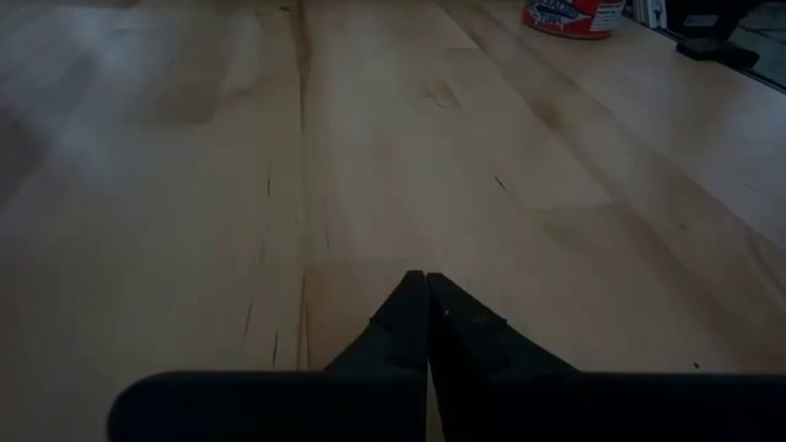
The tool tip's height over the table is 0.7 inches.
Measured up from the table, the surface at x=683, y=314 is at 0.0 inches.
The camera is 4.1 inches above the table.
